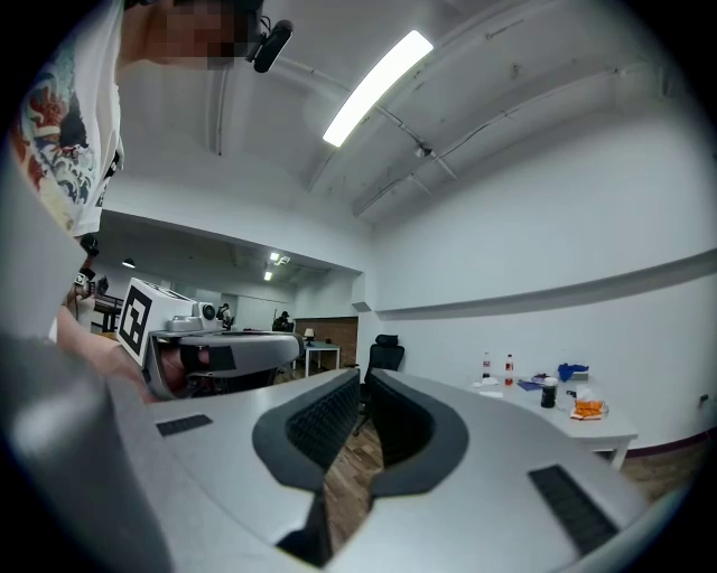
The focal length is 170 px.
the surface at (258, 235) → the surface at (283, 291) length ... 371 cm.
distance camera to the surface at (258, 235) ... 199 cm.
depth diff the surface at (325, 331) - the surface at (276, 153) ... 262 cm.
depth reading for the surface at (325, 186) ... 243 cm.
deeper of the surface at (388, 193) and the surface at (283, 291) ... The surface at (283, 291).
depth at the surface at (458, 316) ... 177 cm.
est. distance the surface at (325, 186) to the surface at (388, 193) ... 99 cm.
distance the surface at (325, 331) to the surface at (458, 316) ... 364 cm.
